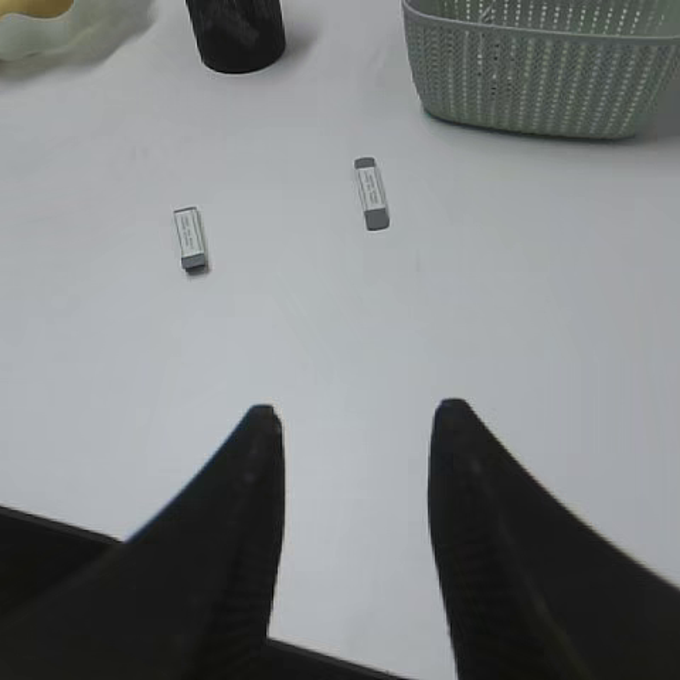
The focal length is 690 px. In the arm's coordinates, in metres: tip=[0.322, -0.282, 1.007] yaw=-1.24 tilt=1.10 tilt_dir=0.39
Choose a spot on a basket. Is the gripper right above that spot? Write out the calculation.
Basket: pixel (540, 67)
Where the gripper would land: below the image
Error right in the image ≈ 0.108 m
Error up in the image ≈ 0.347 m
Image right, in the arm's axes = (cos(yaw), sin(yaw)) = (cos(-1.24), sin(-1.24)) = (0.325, -0.946)
Image up, in the arm's axes = (-sin(yaw), cos(yaw)) = (0.946, 0.325)
Move = error right × image right + error up × image up = 0.108 × (0.325, -0.946) + 0.347 × (0.946, 0.325) = (0.363, 0.011) m
New position = tip + move = (0.322, -0.282) + (0.363, 0.011) = (0.685, -0.271) m
Length of the move = √(0.363² + 0.011²) = 0.363 m
Lined up (within 0.02 m)? 0.363 ≥ 0.02, so no
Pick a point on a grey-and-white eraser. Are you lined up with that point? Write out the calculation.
Grey-and-white eraser: pixel (187, 220)
Where the gripper would land: below the image
Error right in the image ≈ -0.127 m
Error up in the image ≈ 0.276 m
Image right, in the arm's axes = (cos(yaw), sin(yaw)) = (cos(-1.24), sin(-1.24)) = (0.325, -0.946)
Image up, in the arm's axes = (-sin(yaw), cos(yaw)) = (0.946, 0.325)
Move = error right × image right + error up × image up = -0.127 × (0.325, -0.946) + 0.276 × (0.946, 0.325) = (0.220, 0.210) m
New position = tip + move = (0.322, -0.282) + (0.220, 0.210) = (0.542, -0.072) m
Length of the move = √(0.220² + 0.210²) = 0.304 m
Lined up (within 0.02 m)? 0.304 ≥ 0.02, so no
